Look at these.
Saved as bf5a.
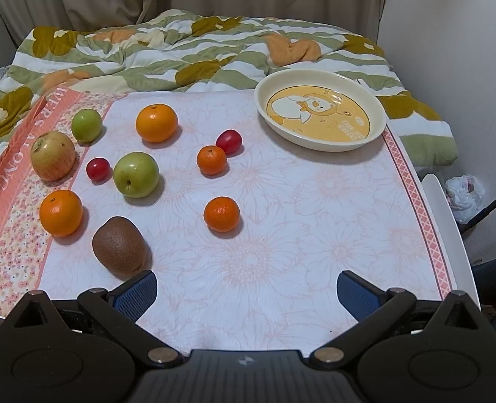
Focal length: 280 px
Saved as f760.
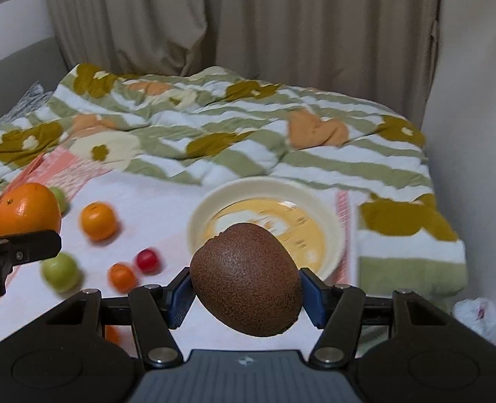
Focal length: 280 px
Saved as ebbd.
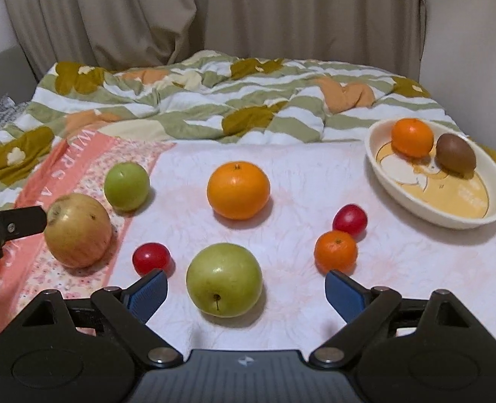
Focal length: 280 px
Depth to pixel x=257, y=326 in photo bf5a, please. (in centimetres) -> 24 centimetres
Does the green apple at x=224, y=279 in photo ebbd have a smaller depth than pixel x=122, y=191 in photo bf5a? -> yes
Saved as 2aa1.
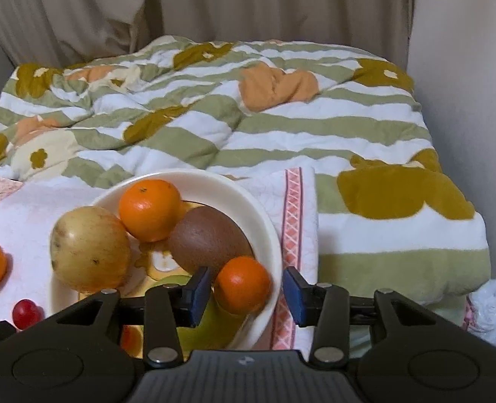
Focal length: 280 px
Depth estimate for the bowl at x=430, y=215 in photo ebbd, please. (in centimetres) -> 23 centimetres
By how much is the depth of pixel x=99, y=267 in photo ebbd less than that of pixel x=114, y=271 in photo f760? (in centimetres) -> 7 centimetres
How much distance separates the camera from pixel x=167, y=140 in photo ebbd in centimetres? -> 72 centimetres
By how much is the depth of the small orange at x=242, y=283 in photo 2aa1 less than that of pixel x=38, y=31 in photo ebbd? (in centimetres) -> 83 centimetres
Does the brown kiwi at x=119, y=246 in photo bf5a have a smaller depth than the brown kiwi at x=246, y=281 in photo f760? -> no
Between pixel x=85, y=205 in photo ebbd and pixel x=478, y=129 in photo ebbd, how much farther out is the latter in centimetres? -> 54 centimetres
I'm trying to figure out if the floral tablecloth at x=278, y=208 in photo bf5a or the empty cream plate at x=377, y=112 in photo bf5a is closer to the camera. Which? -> the floral tablecloth
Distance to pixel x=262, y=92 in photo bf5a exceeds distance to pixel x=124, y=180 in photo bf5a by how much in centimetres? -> 12 centimetres
